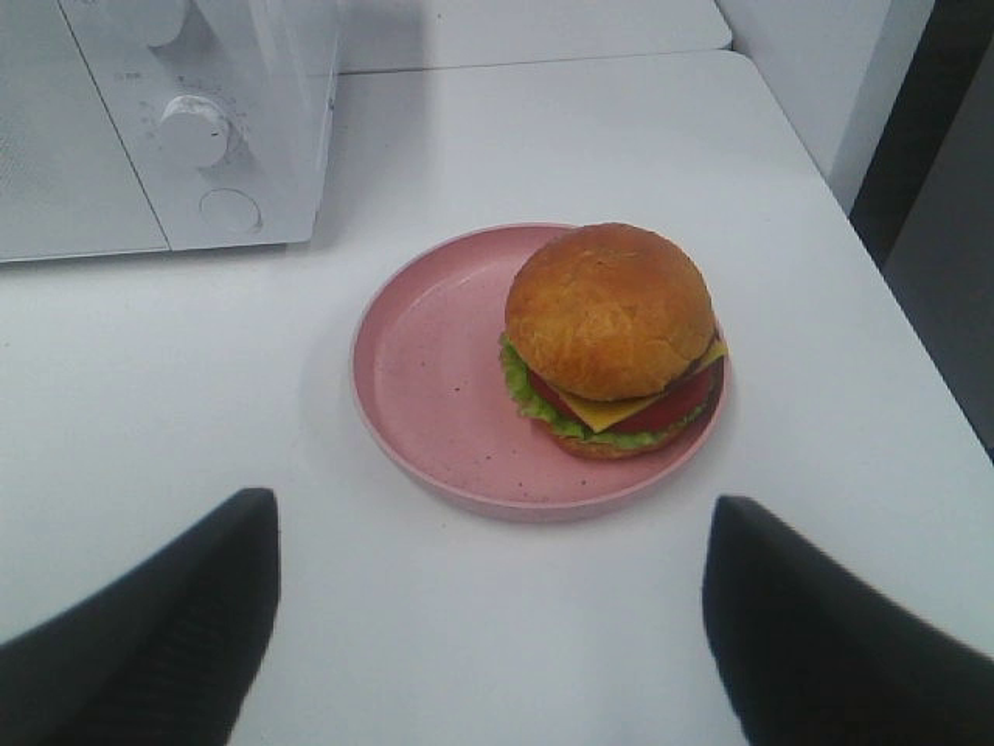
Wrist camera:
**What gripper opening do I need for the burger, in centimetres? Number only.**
10.7

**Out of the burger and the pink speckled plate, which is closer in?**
burger

